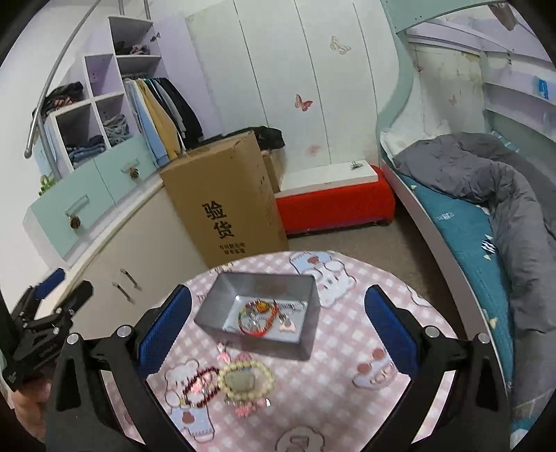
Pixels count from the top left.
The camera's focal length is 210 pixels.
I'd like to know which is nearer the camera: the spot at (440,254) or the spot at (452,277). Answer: The spot at (452,277)
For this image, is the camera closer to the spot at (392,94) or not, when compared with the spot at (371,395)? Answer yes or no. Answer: No
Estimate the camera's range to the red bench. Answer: Approx. 131.3 cm
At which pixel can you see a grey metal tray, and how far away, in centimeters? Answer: (309,306), 23.1 cm
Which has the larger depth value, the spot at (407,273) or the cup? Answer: Not in frame
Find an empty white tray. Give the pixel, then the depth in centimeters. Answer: Empty white tray not found
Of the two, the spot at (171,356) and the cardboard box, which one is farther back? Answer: The cardboard box
